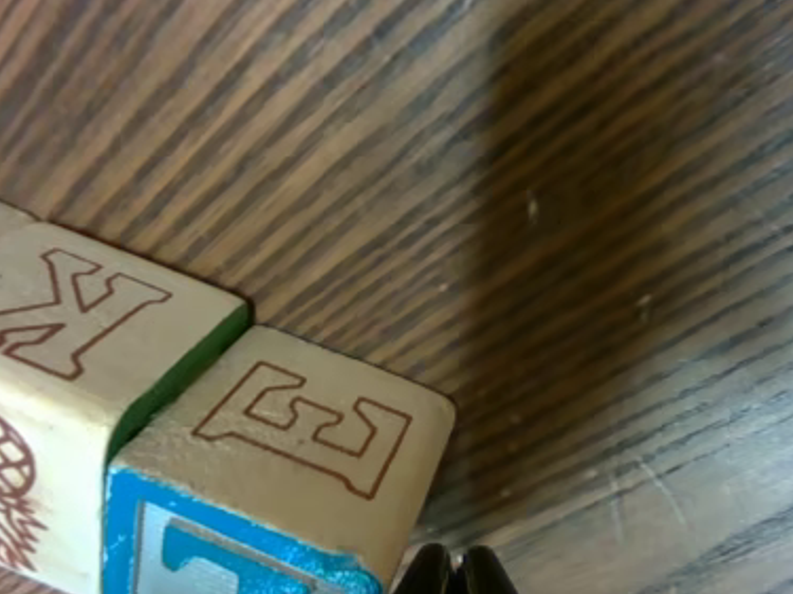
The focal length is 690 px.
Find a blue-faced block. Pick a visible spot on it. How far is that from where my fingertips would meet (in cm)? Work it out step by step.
Where the fingertips would meet: pixel (451, 583), depth ~ 9.5 cm
Blue-faced block: pixel (269, 483), depth ~ 7.2 cm
Ahead = object depth - fingertip depth = 7.2 - 9.5 = -2.3 cm
Right of the fingertips ~ -1.9 cm
Down from the fingertips ~ -1.9 cm
Total distance = sqrt(ahead**2 + right**2 + down**2) = sqrt((-2.3)**2 + (-1.9)**2 + (-1.9)**2) = 3.5 cm
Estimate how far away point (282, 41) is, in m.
0.074
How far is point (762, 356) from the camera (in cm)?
7.8
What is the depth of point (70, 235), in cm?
9.1
